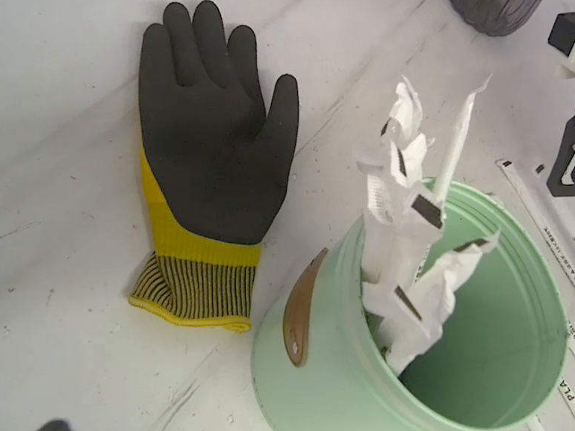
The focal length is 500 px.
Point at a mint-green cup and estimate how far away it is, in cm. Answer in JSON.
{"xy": [337, 405], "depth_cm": 22.6}
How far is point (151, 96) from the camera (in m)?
0.354
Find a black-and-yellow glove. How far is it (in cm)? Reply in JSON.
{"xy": [217, 150], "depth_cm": 35.9}
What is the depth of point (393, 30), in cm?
52.2
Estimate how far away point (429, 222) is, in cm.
14.3
